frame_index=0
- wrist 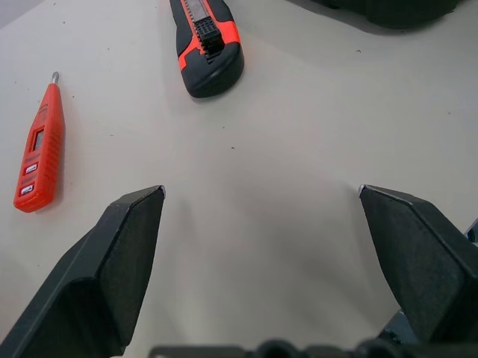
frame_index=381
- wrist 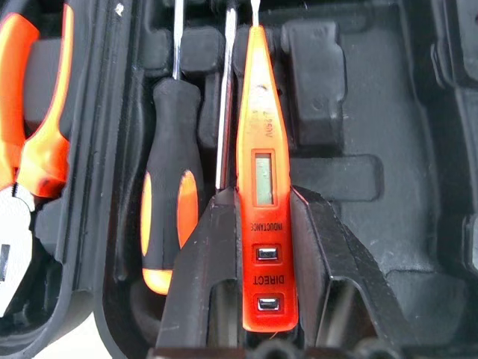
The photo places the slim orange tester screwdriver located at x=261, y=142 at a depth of ten centimetres.
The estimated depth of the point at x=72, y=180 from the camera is eleven centimetres.
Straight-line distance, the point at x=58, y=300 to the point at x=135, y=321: three centimetres.
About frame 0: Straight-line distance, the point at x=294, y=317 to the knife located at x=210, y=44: fourteen centimetres.
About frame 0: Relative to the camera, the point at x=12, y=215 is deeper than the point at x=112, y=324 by nine centimetres.
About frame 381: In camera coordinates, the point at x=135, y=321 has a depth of eleven centimetres.
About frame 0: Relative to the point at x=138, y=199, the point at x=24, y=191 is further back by six centimetres.
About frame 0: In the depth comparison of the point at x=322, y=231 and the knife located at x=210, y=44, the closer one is the point at x=322, y=231.
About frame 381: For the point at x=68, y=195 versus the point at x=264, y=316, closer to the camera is the point at x=264, y=316.
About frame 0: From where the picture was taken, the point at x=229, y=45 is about sixteen centimetres away.
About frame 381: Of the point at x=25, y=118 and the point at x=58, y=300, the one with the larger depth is the point at x=25, y=118.
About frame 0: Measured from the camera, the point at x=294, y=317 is ten centimetres away.
